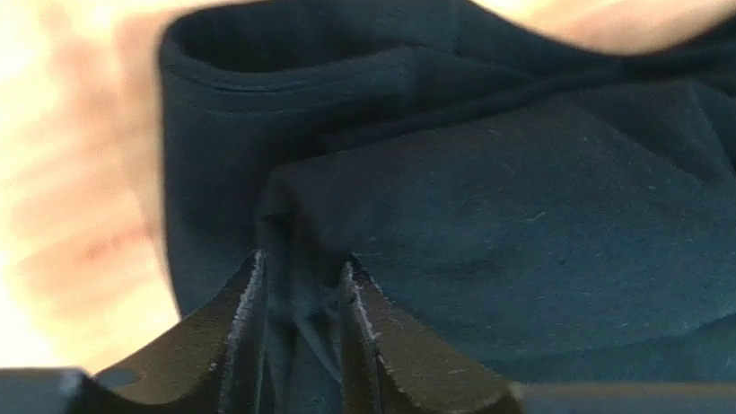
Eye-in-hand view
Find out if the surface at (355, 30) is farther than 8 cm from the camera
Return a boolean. True
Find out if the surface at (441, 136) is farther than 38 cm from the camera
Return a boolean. False
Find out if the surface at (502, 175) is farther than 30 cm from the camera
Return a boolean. False
